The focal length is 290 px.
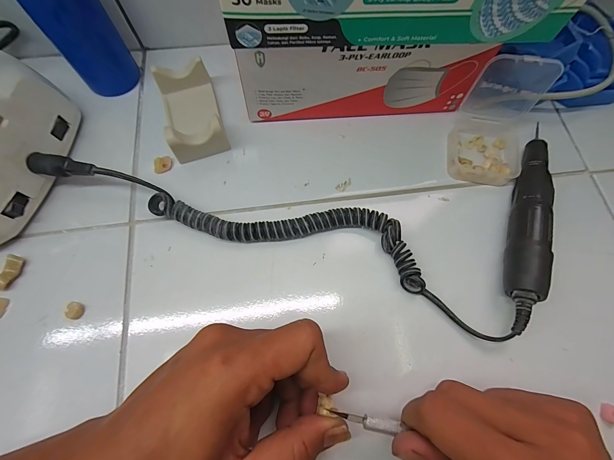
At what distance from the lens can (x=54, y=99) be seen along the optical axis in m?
0.231

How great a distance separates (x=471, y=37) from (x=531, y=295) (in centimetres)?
17.7

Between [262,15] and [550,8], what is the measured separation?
169 millimetres

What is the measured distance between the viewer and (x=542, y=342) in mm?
214

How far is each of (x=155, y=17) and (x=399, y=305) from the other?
14.00 inches

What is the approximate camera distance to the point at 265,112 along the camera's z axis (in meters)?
0.259

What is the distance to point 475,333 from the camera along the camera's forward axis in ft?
0.685

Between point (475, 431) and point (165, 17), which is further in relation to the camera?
point (165, 17)

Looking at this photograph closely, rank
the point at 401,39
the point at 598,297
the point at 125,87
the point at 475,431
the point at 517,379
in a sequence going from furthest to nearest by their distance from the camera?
the point at 125,87, the point at 598,297, the point at 517,379, the point at 401,39, the point at 475,431

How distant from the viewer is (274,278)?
0.228 m

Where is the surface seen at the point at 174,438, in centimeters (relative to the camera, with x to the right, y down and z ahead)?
(-5.8, 9.1, 12.5)

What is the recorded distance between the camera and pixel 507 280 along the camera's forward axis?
0.707 ft

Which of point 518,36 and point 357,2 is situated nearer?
point 357,2

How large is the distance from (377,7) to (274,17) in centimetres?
5.9

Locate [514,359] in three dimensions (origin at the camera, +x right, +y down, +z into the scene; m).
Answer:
(0.151, 0.094, 0.209)

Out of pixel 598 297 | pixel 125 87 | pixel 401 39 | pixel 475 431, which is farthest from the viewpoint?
pixel 125 87

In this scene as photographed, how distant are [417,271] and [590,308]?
0.460 ft

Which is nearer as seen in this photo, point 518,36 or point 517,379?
point 518,36

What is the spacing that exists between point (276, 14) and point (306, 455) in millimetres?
237

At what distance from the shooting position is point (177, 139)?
22.8 centimetres

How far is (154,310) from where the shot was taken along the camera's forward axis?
221 mm

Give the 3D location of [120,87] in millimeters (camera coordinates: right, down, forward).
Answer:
(-176, -135, 273)

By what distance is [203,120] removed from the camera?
264mm
